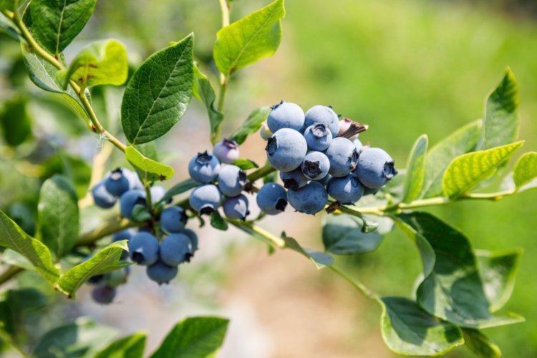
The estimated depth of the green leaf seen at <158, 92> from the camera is 29.4 centimeters.
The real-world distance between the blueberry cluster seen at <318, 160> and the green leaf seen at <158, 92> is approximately 6.7 centimeters.
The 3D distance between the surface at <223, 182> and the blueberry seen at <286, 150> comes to 4.1 centimeters.
